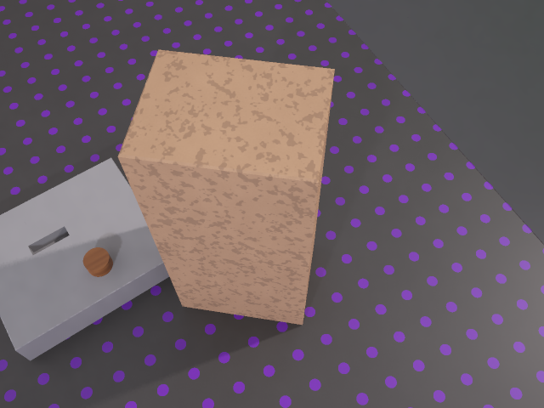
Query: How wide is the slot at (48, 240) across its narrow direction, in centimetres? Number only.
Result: 0.8
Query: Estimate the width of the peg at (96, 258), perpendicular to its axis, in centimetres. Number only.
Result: 1.5
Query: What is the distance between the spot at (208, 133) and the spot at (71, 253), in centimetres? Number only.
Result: 16.4
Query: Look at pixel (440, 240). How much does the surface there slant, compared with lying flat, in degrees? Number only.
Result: 0
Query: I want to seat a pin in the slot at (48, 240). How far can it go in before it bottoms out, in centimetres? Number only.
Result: 0.9
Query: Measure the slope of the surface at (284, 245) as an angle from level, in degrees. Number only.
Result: 90
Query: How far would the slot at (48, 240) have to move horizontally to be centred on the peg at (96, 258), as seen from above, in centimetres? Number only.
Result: 3.7
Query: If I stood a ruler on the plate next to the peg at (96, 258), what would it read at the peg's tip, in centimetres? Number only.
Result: 0.8
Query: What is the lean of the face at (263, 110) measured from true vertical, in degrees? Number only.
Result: 90
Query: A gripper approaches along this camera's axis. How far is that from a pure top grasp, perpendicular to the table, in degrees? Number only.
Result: 31
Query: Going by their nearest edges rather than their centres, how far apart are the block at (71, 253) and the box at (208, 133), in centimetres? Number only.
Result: 0.7
